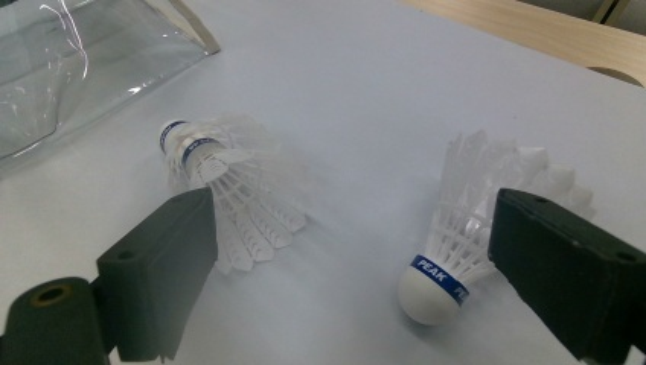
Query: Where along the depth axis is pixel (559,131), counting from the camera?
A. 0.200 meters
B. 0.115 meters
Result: A
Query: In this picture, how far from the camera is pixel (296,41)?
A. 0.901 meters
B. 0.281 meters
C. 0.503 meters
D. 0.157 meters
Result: B
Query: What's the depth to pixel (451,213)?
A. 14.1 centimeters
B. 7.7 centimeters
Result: A
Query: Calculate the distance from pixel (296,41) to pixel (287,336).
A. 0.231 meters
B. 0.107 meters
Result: A
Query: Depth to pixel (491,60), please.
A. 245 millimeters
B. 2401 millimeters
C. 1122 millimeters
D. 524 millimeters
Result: A
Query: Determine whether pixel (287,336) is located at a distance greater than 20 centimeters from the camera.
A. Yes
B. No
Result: B
